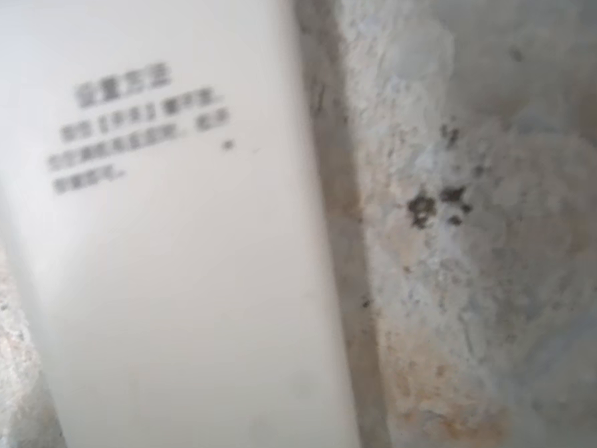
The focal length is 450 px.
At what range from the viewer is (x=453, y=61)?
0.096 meters

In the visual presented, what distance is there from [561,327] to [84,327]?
9.4 centimetres

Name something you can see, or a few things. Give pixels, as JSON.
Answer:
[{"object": "open white remote", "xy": [154, 243]}]

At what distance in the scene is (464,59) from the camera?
0.315 feet

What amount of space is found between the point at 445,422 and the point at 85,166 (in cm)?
8.9

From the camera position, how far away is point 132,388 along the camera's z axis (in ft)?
0.236

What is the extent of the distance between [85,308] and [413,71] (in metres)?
0.072

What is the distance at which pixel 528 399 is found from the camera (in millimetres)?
108

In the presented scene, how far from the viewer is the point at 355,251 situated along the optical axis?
0.317ft

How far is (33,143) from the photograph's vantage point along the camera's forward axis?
0.209 feet

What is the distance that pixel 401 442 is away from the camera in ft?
0.342

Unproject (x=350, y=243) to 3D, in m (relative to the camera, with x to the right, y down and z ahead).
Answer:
(0.009, 0.004, 0.096)

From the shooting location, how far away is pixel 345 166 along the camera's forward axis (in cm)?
9.4

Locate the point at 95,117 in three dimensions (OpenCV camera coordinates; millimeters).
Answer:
(-32, -16, 66)

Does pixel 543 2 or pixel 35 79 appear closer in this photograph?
pixel 35 79

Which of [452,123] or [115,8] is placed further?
[452,123]

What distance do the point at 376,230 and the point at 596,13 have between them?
0.164ft
